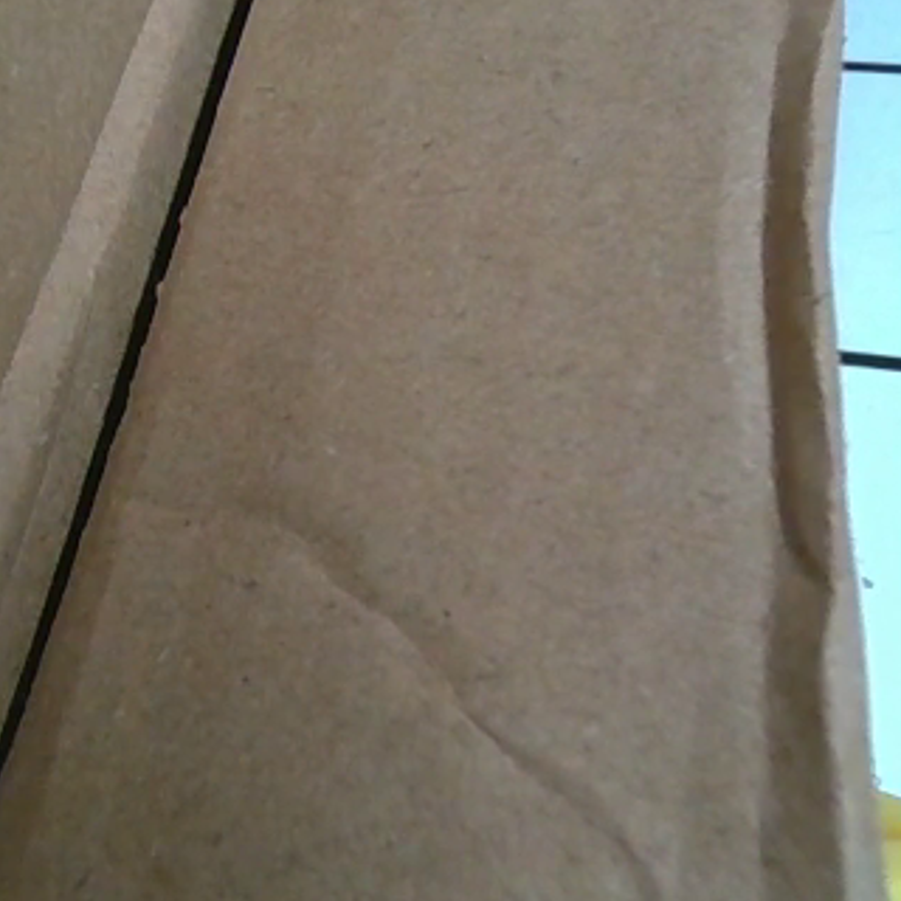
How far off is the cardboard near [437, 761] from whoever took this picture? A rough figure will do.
Around 57 millimetres
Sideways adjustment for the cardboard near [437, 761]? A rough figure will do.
1 millimetre to the right
